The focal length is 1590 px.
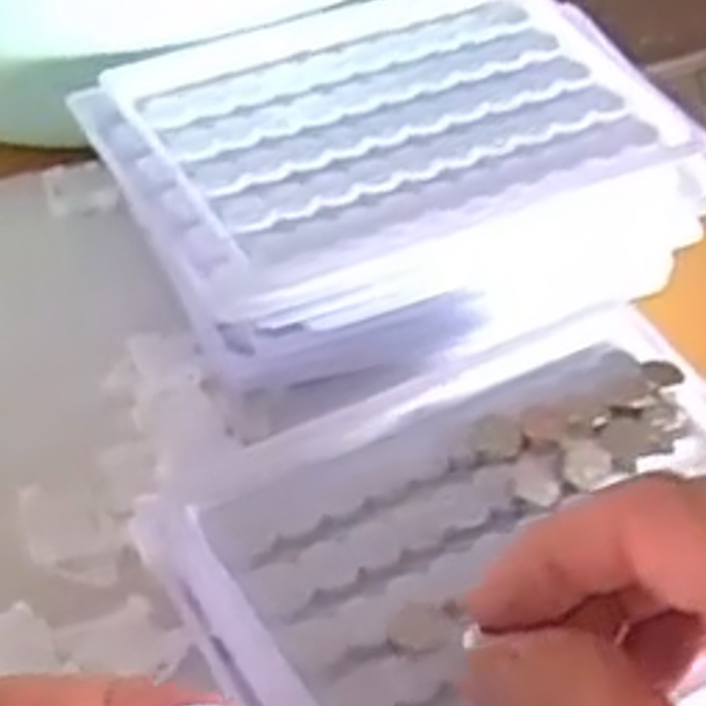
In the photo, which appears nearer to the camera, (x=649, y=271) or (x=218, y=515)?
(x=218, y=515)

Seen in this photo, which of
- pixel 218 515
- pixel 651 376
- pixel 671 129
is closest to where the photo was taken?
pixel 218 515

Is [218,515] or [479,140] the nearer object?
[218,515]

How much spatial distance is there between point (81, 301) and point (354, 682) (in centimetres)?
15.4

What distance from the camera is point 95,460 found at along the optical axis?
1.274 ft

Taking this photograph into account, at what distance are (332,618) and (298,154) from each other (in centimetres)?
13.1

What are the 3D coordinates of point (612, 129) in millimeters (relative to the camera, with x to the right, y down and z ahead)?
(67, -57, 420)

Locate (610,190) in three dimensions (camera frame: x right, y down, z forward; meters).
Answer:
(0.066, -0.041, 0.416)

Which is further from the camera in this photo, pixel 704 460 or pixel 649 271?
pixel 649 271

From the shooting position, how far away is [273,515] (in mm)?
344

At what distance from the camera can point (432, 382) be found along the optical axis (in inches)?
15.60

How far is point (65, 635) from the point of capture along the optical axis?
34.9cm

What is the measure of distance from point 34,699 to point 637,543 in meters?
0.104

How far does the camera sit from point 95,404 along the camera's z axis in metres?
0.401

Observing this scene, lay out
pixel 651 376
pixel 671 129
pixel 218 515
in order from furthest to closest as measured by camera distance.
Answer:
pixel 671 129, pixel 651 376, pixel 218 515

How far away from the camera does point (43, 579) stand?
1.182 ft

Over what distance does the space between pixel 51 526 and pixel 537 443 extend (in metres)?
0.115

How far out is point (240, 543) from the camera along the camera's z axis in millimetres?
338

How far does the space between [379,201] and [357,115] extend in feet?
0.117

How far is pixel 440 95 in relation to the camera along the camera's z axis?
42.9 centimetres

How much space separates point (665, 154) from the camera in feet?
1.368

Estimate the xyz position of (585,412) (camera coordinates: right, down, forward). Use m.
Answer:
(0.053, 0.014, 0.368)
